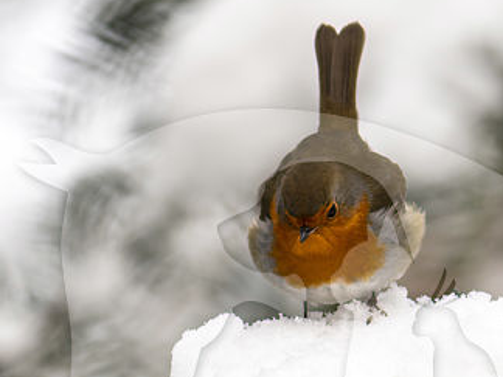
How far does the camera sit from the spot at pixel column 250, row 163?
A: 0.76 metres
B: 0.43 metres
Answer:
B
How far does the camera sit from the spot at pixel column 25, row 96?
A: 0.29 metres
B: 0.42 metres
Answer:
B
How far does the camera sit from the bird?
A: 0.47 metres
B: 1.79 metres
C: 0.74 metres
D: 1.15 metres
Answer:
A
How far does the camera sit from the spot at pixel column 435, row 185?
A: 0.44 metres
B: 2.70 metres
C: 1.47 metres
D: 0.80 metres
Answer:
A
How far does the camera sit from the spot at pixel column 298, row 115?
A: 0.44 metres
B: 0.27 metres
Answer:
A
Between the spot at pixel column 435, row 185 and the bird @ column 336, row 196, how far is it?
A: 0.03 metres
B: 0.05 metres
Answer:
B
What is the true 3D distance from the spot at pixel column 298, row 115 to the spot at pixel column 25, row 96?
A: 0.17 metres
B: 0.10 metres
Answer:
B
